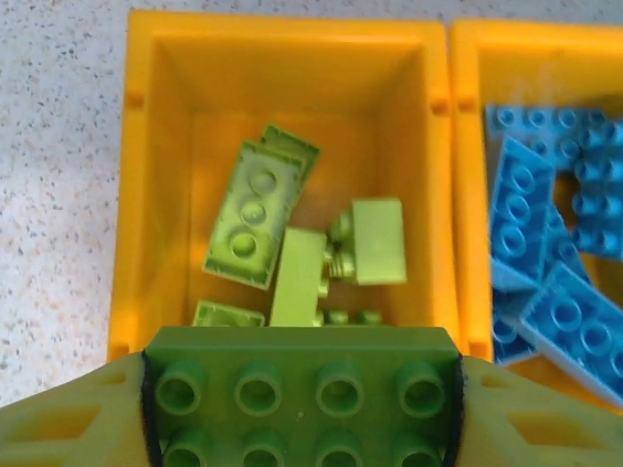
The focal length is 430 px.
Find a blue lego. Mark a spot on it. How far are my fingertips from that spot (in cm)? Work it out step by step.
Where the fingertips would meet: at (302, 384), depth ≈ 9.3 cm
Blue lego: at (588, 337), depth ≈ 18.2 cm
Ahead = object depth - fingertip depth = 18.2 - 9.3 = 8.9 cm
Right of the fingertips ≈ 12.3 cm
Down from the fingertips ≈ 1.3 cm
Distance = √(ahead² + right² + down²) = √(8.9² + 12.3² + 1.3²) = 15.2 cm
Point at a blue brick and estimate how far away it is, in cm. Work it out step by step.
Location: (612, 171)
Opposite edges: (611, 121), (611, 257)
Apparent size = 257 - 121 = 136 px
Real size ≈ 6.0 cm
Distance from the camera = focal length × real size / apparent size = 430 × 6.0 / 136 = 19.0 cm
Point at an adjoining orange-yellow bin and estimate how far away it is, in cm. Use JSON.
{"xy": [359, 88], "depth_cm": 19.9}
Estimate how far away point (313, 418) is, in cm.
8.8
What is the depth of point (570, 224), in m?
0.23
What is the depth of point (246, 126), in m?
0.23
